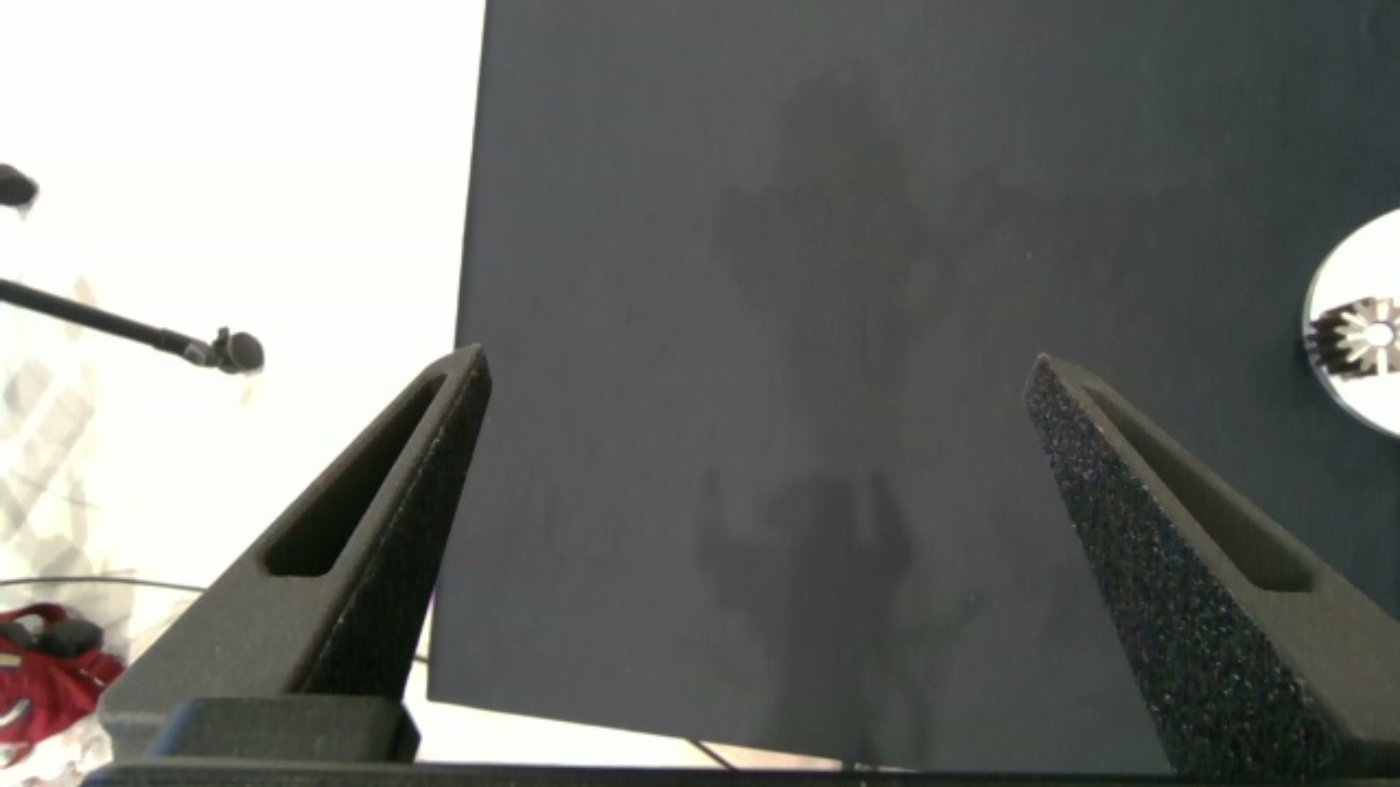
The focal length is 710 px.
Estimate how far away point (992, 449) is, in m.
0.437
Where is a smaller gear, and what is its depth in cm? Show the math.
Location: (1352, 331)
Edge pixels: (1352, 302), (1352, 377)
Size in the image = 377 − 302 = 75 px
Real size ≈ 4.1 cm
Depth = focal length × real size / size in the image = 710 × 4.1 / 75 = 38.8 cm
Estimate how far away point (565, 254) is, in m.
0.495
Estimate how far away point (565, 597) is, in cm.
47.7
